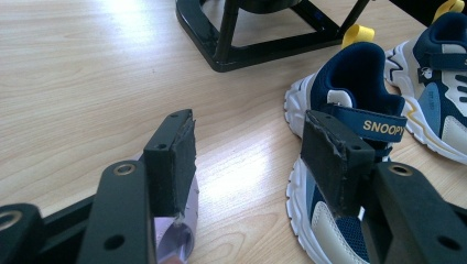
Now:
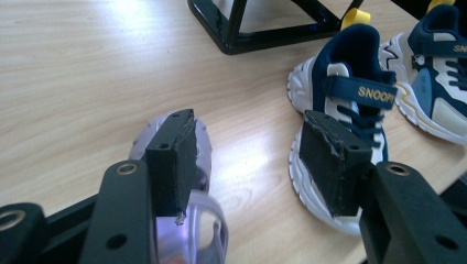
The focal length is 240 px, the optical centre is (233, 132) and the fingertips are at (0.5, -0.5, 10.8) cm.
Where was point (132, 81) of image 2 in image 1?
[113, 109]
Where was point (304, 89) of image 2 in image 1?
[302, 112]
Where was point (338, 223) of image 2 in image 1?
out of view
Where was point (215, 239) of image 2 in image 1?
out of view
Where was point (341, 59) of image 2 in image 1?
[343, 86]
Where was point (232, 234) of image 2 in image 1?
out of view
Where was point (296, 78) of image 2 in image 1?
[294, 98]
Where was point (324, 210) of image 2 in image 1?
[324, 258]
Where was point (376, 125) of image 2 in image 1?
[383, 159]
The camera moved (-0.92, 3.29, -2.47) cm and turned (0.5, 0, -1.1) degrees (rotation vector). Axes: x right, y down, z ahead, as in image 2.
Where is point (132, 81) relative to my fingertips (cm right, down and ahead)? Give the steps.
In image 1: (113, 109)
Lens distortion: small
Without the rotation = (113, 109) rotated by (-0.5, 0, 1.1) degrees = (114, 109)
Disparity in y = 109 - 81 = 28 px
Pixels from centre = 109 - 132 = -23 px
Depth = (focal length × move down - pixels from centre × move ahead) / disparity = (240 × 3.29 - (-23) × (-2.47)) / 28 = (789.6 - 56.81) / 28 = 732.79 / 28 = 26.2 cm
Right of the camera = (x - centre x) × depth / focal length = (132 - 233) × 26.2 / 240 = -11.0 cm
Down from the camera = (y - centre y) × depth / focal length = (81 - 132) × 26.2 / 240 = -5.6 cm
Offset = (right, down, depth) - fingertips = (-11.0, -5.6, 26.2) - (0.5, -0.5, 10.8) = (-11.5, -5.1, 15.4) cm
Between the fingers? no
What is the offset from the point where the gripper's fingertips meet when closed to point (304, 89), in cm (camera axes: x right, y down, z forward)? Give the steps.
In image 1: (302, 112)
Lens distortion: small
Without the rotation = (302, 112) rotated by (-0.5, 0, 1.1) degrees = (302, 115)
Disparity in y = 115 - 89 = 26 px
Pixels from centre = 115 - 132 = -17 px
Depth = (focal length × move down - pixels from centre × move ahead) / disparity = (240 × 3.29 - (-17) × (-2.47)) / 26 = (789.6 - 41.99) / 26 = 747.61 / 26 = 28.8 cm
Right of the camera = (x - centre x) × depth / focal length = (304 - 233) × 28.8 / 240 = 8.5 cm
Down from the camera = (y - centre y) × depth / focal length = (89 - 132) × 28.8 / 240 = -5.2 cm
Offset = (right, down, depth) - fingertips = (8.5, -5.2, 28.8) - (0.5, -0.5, 10.8) = (8.0, -4.7, 18.0) cm
Between the fingers? no
